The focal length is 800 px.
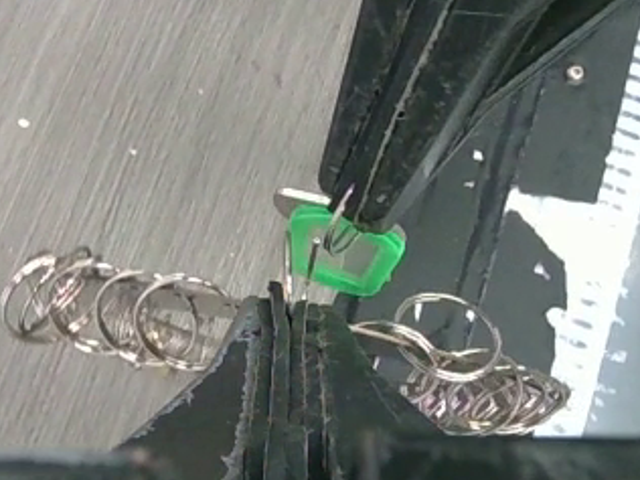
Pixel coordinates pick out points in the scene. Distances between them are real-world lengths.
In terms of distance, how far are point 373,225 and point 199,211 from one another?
0.299 metres

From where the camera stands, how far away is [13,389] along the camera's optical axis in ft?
1.287

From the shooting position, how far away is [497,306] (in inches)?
16.07

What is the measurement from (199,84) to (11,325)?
159mm

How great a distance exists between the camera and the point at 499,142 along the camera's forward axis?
428 mm

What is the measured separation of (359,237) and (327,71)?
315 mm

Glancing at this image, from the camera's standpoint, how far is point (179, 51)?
0.434 meters

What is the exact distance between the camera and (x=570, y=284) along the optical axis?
0.413 metres

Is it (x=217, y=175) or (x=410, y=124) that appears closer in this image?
(x=410, y=124)

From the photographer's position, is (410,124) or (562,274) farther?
(562,274)

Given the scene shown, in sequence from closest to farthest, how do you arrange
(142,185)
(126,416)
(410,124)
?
(410,124)
(126,416)
(142,185)

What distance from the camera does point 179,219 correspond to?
1.357ft

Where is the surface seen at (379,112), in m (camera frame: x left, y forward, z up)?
(-0.009, 0.114, 0.018)

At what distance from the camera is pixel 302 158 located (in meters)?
0.423

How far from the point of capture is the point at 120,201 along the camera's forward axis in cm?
41.5

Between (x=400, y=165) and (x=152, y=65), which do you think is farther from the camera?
(x=152, y=65)

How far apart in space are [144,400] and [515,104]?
0.250 meters

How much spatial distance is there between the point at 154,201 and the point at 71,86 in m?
0.081

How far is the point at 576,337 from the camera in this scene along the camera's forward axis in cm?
40.7

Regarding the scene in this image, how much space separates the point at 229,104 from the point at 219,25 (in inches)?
1.87

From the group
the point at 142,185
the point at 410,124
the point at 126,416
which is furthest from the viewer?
the point at 142,185

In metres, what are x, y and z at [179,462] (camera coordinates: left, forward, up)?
(0.013, 0.076, -0.021)

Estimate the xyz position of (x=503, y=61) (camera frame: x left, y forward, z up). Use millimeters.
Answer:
(-29, 126, 28)
